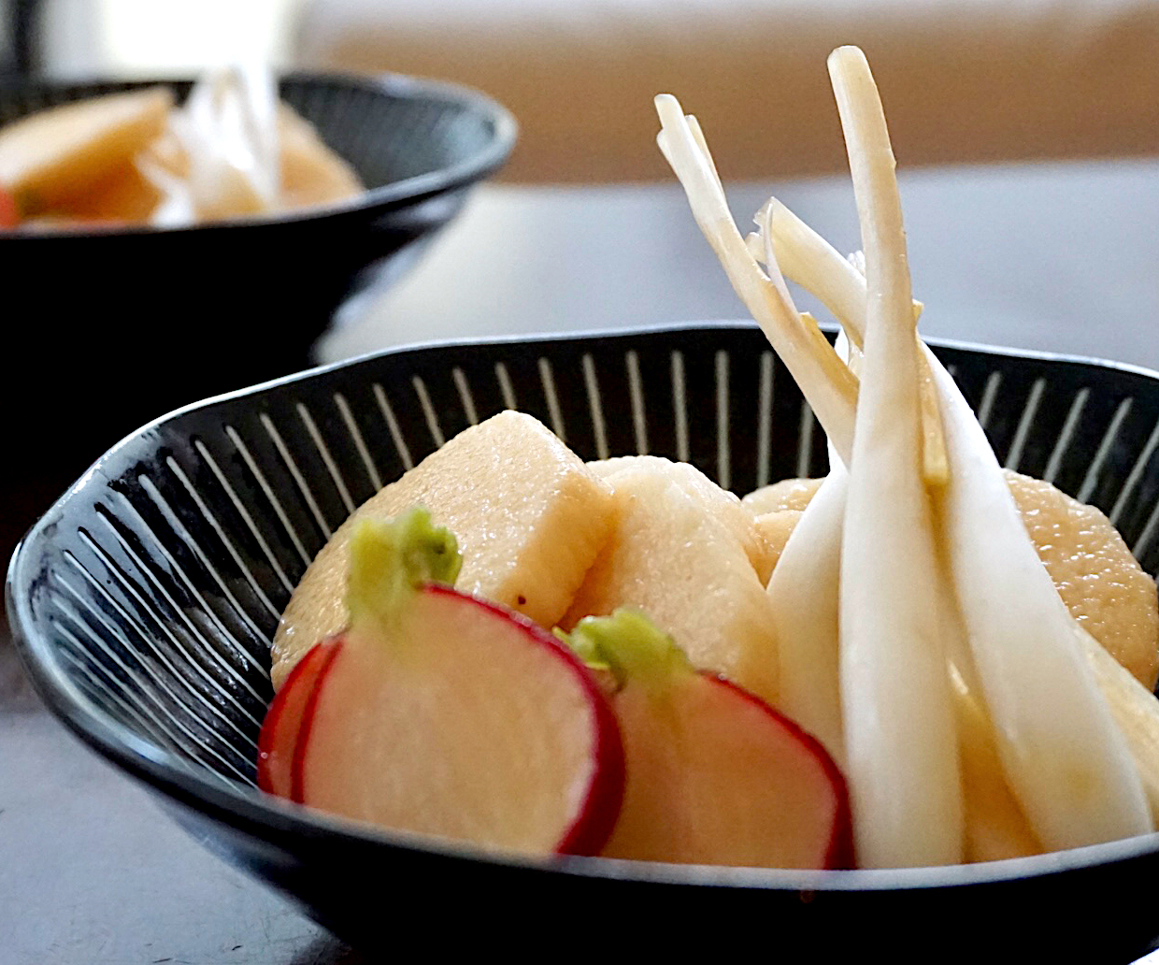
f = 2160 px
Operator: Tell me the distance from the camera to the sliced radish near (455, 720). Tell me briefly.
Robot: Looks like 0.189 meters.
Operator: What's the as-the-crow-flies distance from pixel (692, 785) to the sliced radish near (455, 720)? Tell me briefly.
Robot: The distance is about 0.022 meters.
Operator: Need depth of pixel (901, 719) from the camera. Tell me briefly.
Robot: Looks like 0.196 meters.
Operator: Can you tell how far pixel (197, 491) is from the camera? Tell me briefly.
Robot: Roughly 0.247 meters.
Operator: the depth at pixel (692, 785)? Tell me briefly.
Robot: It's about 0.190 meters away.
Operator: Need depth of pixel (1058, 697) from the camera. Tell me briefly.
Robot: The depth is 0.196 meters.
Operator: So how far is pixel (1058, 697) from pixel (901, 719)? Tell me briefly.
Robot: About 0.014 meters apart.
